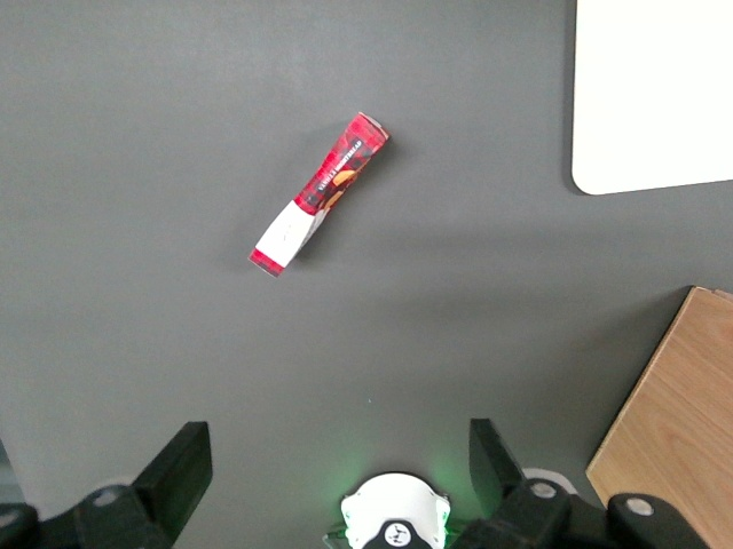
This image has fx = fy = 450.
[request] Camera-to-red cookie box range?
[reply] Approximately 52.6cm
